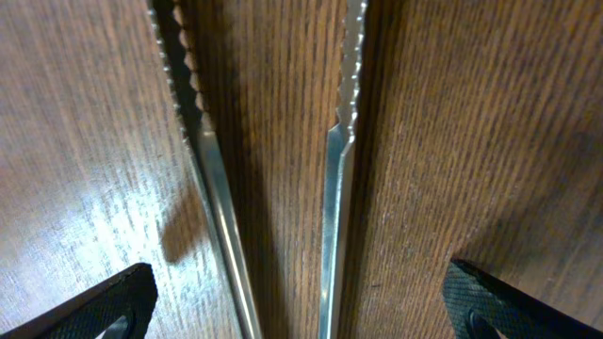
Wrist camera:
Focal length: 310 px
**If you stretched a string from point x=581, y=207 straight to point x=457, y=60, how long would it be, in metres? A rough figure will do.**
From point x=581, y=207 to point x=457, y=60 it is 0.06 m.

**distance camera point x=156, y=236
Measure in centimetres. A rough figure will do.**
Point x=156, y=236 appears at a camera distance of 10 cm.

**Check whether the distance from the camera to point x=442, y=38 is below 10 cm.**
yes

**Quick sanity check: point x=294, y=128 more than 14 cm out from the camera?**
no

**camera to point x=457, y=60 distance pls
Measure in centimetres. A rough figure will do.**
Point x=457, y=60 lies at roughly 7 cm from the camera.

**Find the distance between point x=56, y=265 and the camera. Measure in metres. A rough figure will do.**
From the lens, point x=56, y=265 is about 0.11 m away.

